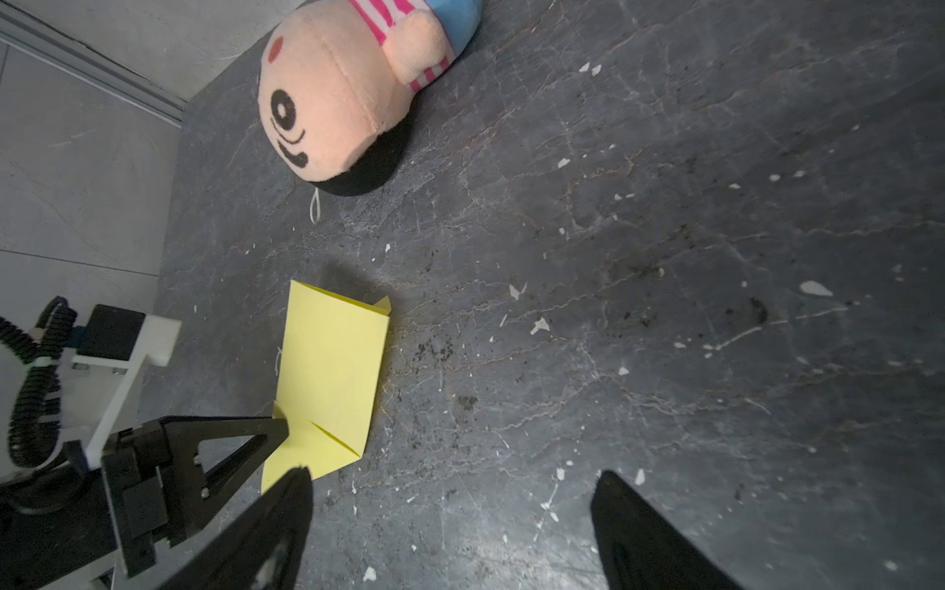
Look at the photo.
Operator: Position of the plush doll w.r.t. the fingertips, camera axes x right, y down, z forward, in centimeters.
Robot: [-5.7, -18.2, 10.0]
